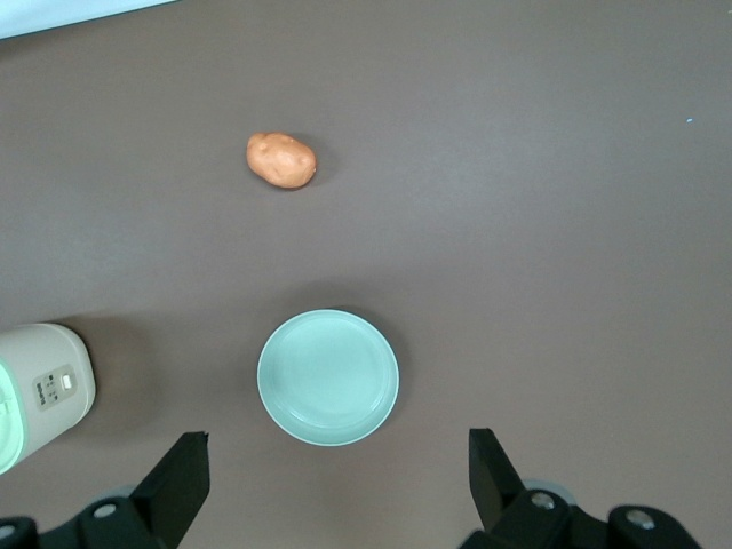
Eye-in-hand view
Could you estimate how far pixel (267, 329) is from the camera?

It's 0.637 meters away.

The mint-green plate @ (328, 375) is how far from the camera?

It's roughly 0.635 meters from the lens.

How far does pixel (591, 161) lie from the point of view of this shot?

About 0.593 meters from the camera.

Let me know the depth of the potato @ (283, 160).

Estimated at 0.555 meters.

the camera and the small button panel @ (56, 388) less than 0.4 meters apart?

nope

